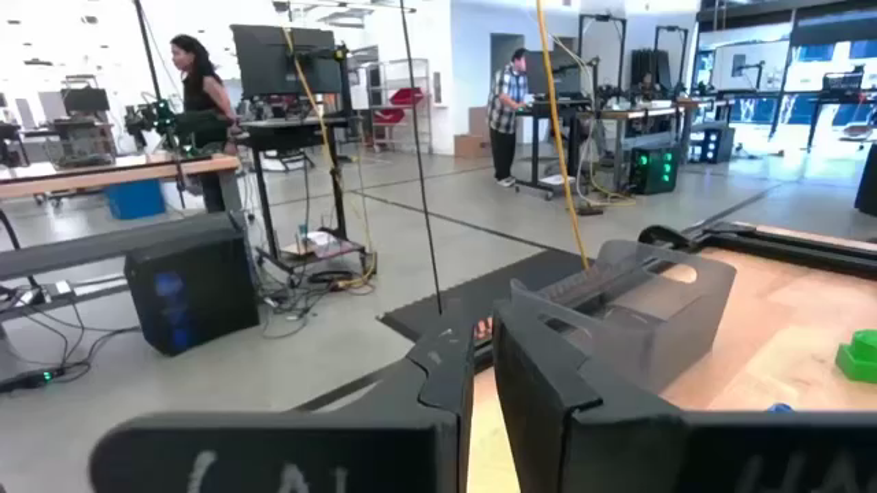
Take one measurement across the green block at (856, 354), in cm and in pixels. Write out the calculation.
Physical size ≈ 3.9 cm
Opposite edges: (856, 333), (856, 380)
Apparent size = 380 - 333 = 47 px
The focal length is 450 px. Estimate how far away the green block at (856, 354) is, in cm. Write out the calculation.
Depth = focal length * physical size / apparent size = 450 * 3.9 / 47 = 37.3 cm
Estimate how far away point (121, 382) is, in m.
1.84
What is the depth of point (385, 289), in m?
2.63
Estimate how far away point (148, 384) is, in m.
1.83
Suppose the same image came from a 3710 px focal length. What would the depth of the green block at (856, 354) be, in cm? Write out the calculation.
Depth = focal length * physical size / apparent size = 3710 * 3.9 / 47 = 307.9 cm
